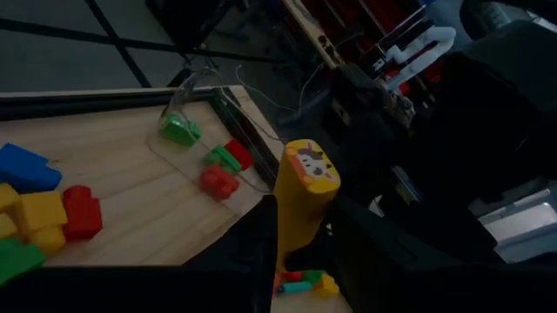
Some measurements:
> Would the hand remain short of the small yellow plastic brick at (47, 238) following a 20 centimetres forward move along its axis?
no
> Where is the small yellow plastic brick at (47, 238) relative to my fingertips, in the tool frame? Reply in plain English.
In the gripper's own frame, the offset from the fingertips to the small yellow plastic brick at (47, 238) is 24.1 centimetres left, 11.3 centimetres down and 13.5 centimetres forward.
